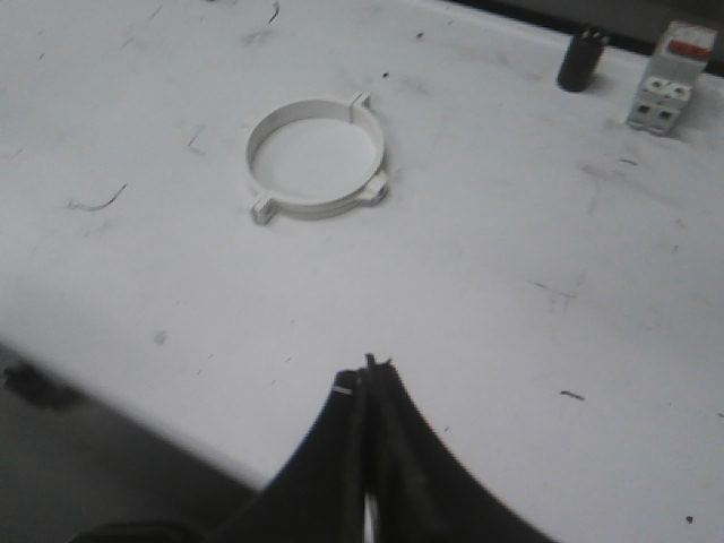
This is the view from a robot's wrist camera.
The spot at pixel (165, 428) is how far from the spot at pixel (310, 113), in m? Approximately 0.293 meters.
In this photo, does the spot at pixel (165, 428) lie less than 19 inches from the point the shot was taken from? yes
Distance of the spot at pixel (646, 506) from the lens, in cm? 34.0 centimeters, roughly.
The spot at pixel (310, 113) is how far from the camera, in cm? It's about 51.0 centimeters away.
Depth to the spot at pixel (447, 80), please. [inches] It's 21.0 inches away.
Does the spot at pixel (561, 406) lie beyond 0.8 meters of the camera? no
